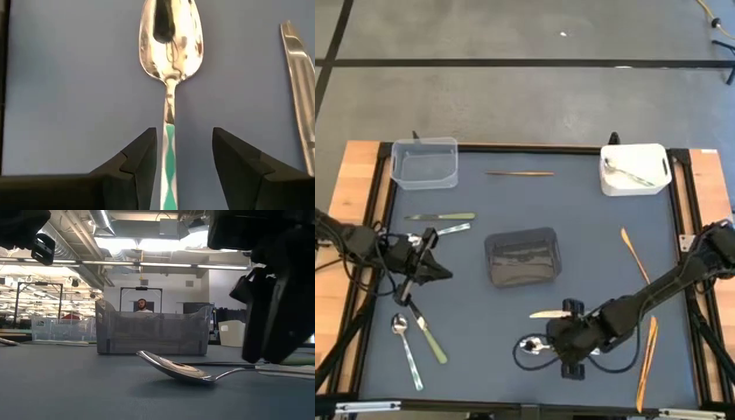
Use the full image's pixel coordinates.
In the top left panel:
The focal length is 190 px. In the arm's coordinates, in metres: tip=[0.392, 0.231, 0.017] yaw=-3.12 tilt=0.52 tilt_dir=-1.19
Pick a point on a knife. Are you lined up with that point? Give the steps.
Knife: at (309, 99)
Going straight down, the gripper lands at: (188, 136)
Offset right in the picture ~ 0.070 m
Offset up in the picture ~ 0.021 m
Picture right, in the arm's axes = (cos(yaw), sin(yaw)) = (cos(-3.12), sin(-3.12)) = (-1.000, -0.022)
Picture up, in the arm's axes = (-sin(yaw), cos(yaw)) = (0.022, -1.000)
Move = offset right * picture right + offset up * picture up = 0.070 * (-1.000, -0.022) + 0.021 * (0.022, -1.000) = (-0.070, -0.023) m
Target = tip + move = (0.392, 0.231) + (-0.070, -0.023) = (0.322, 0.208) m
Length of the move = sqrt((-0.070)**2 + (-0.023)**2) = 0.074 m
Lined up (within 0.02 m)? 0.074 >= 0.02, so no
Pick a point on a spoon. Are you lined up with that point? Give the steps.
Spoon: at (170, 35)
Going straight down, the gripper lands at: (188, 136)
Offset right in the picture ~ -0.010 m
Offset up in the picture ~ 0.063 m
Picture right, in the arm's axes = (cos(yaw), sin(yaw)) = (cos(-3.12), sin(-3.12)) = (-1.000, -0.022)
Picture up, in the arm's axes = (-sin(yaw), cos(yaw)) = (0.022, -1.000)
Move = offset right * picture right + offset up * picture up = -0.010 * (-1.000, -0.022) + 0.063 * (0.022, -1.000) = (0.011, -0.063) m
Target = tip + move = (0.392, 0.231) + (0.011, -0.063) = (0.403, 0.168) m
Length of the move = sqrt(0.011**2 + (-0.063)**2) = 0.064 m
Lined up (within 0.02 m)? 0.064 >= 0.02, so no
